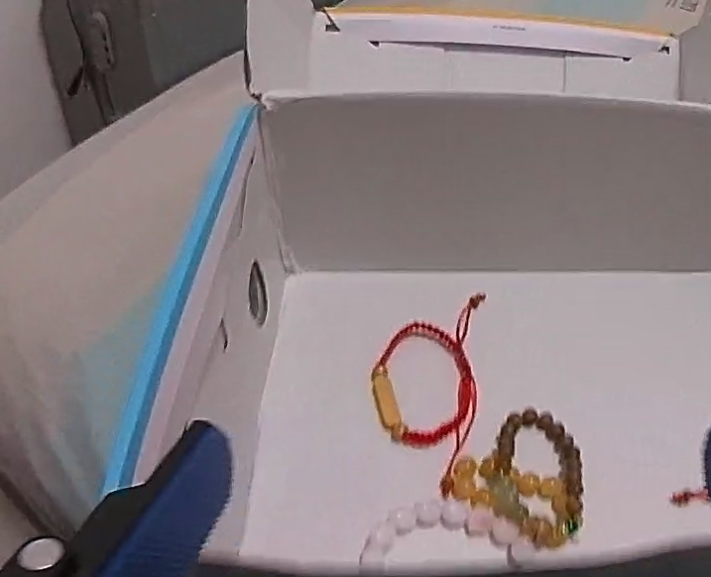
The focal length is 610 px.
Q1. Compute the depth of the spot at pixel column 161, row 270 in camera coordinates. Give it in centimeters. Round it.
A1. That's 39cm.

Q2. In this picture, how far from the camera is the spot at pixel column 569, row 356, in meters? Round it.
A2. About 0.31m.

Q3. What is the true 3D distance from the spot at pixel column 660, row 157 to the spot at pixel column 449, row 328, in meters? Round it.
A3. 0.15m

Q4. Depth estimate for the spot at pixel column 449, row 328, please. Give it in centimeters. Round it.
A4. About 34cm.

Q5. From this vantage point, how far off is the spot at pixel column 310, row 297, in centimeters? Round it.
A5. About 36cm.

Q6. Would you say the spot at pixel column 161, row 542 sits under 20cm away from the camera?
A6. Yes.

